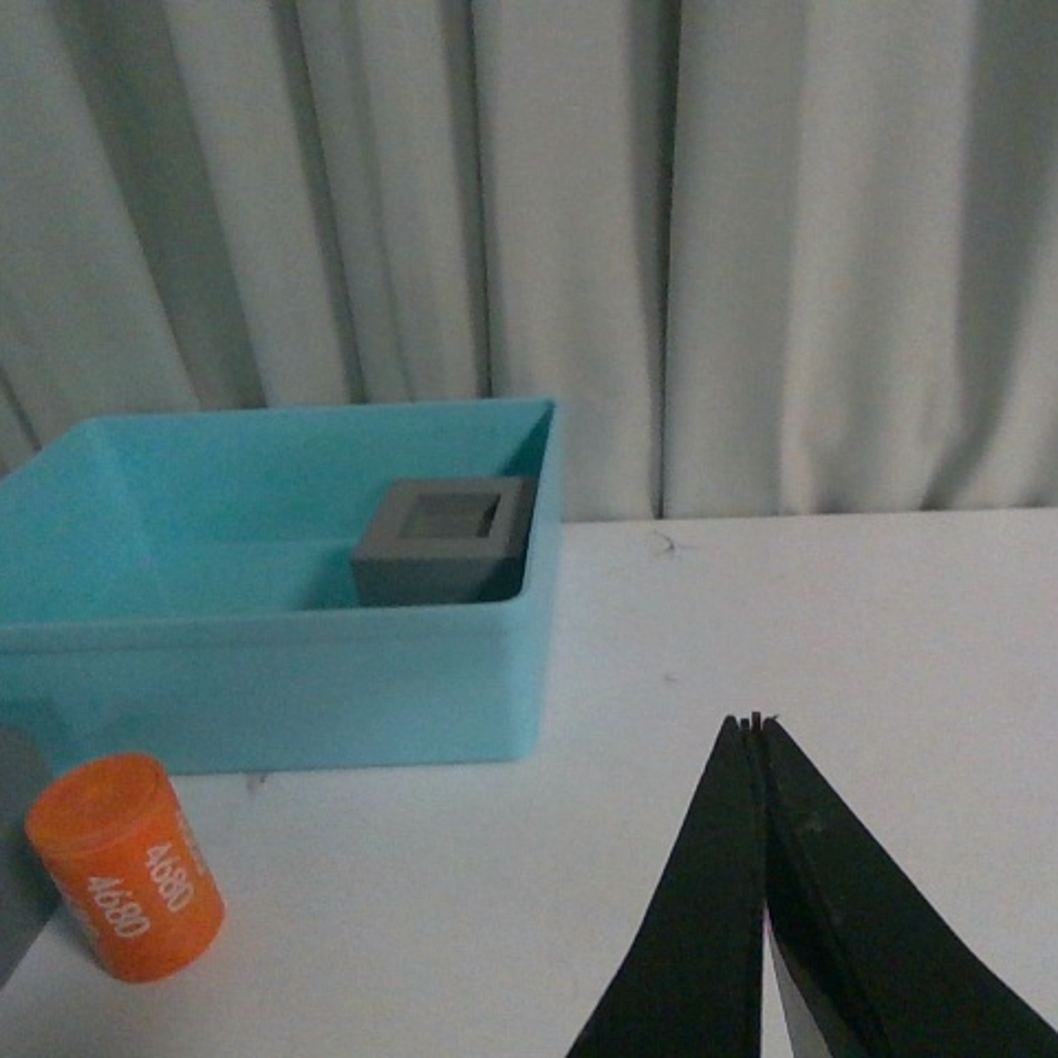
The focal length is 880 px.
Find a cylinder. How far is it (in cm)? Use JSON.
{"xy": [128, 867], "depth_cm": 31.6}
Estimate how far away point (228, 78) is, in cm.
46.7
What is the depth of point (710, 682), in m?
0.495
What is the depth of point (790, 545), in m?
0.611
